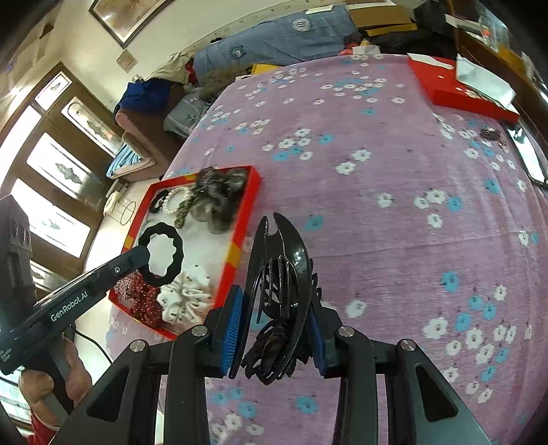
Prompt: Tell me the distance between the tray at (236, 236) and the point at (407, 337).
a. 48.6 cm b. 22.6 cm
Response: b. 22.6 cm

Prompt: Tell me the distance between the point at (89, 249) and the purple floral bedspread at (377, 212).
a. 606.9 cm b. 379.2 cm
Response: b. 379.2 cm

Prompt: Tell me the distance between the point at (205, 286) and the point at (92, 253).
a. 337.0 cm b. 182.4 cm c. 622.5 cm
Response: a. 337.0 cm

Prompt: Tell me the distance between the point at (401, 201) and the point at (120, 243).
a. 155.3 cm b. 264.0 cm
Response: b. 264.0 cm

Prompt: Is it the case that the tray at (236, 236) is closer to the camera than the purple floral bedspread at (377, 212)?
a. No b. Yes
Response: a. No

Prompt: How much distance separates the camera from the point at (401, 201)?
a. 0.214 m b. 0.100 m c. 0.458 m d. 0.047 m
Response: a. 0.214 m

